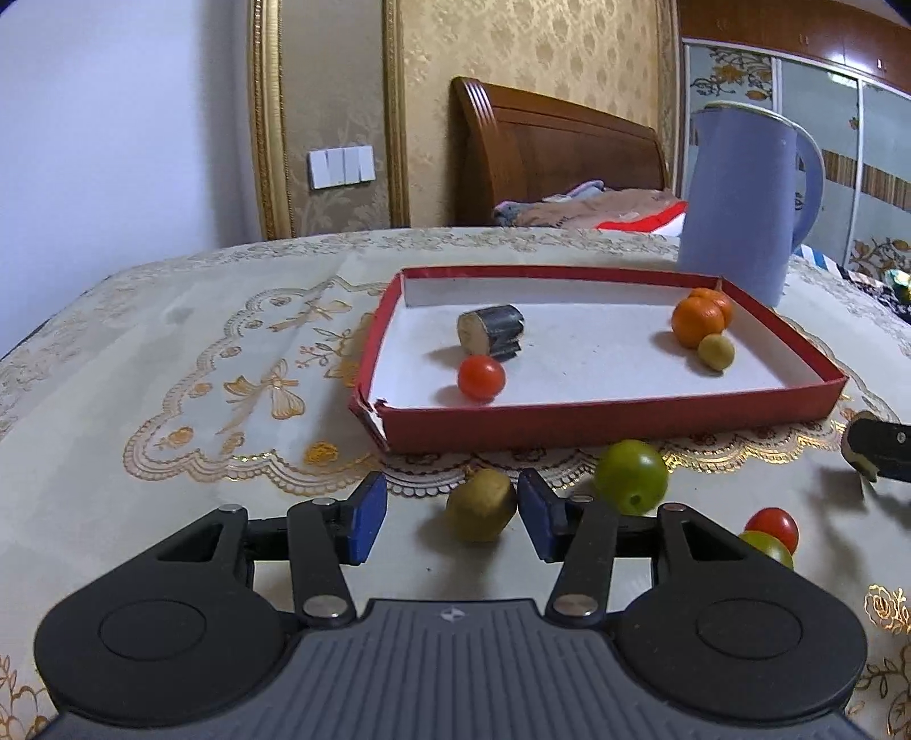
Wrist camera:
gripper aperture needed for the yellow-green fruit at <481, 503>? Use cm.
2.4 cm

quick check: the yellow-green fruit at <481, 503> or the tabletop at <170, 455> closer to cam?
the yellow-green fruit

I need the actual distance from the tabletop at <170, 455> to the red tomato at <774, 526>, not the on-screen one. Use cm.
31.2 cm

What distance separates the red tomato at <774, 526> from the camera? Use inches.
5.4 in

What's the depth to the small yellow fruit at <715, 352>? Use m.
0.265 m

